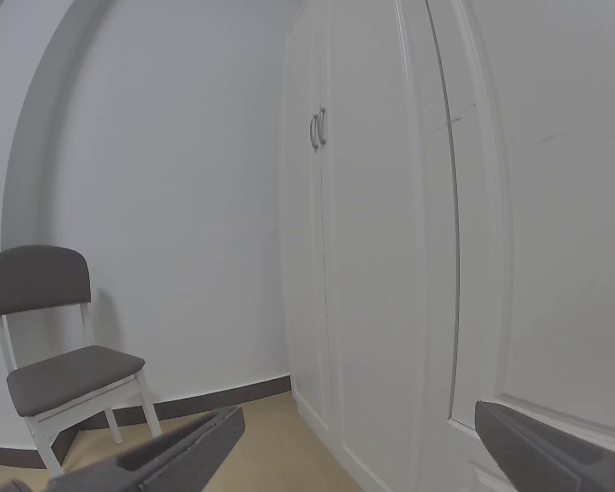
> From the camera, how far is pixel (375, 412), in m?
0.458 metres or so.
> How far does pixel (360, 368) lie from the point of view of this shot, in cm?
The camera is 51.2 centimetres from pixel (360, 368).
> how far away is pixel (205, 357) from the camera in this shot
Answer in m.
Roughly 1.067 metres.
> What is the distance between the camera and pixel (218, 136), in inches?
Approximately 45.4 inches.
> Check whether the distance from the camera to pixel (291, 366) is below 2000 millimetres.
Yes
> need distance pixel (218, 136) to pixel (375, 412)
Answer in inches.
I get 49.4 inches.
